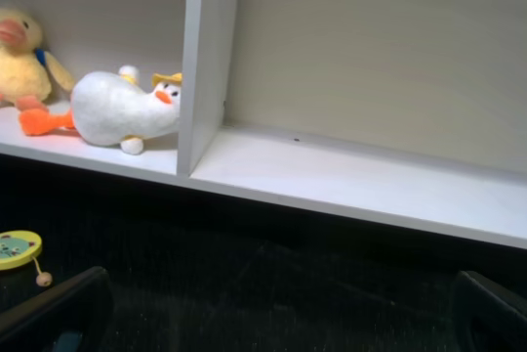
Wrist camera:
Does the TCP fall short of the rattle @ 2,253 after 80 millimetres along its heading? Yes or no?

Yes.

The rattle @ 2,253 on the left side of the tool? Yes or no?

Yes.

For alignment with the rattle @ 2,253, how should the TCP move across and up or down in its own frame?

Left: 240 millimetres and down: 122 millimetres.

